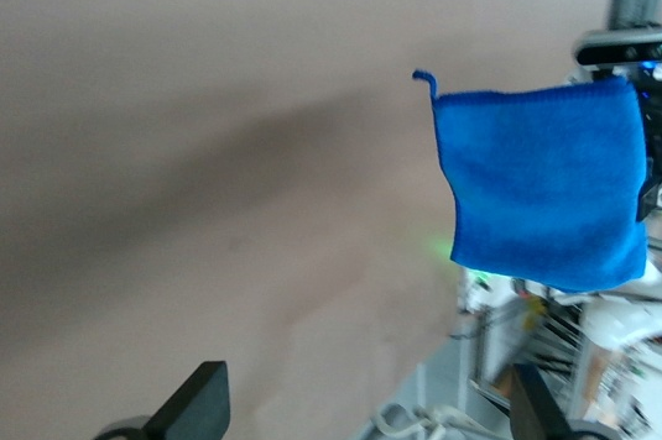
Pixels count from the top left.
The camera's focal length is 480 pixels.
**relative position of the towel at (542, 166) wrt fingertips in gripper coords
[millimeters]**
112 mm right; 79 mm up; 187 mm forward

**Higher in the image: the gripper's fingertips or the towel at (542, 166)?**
the towel at (542, 166)

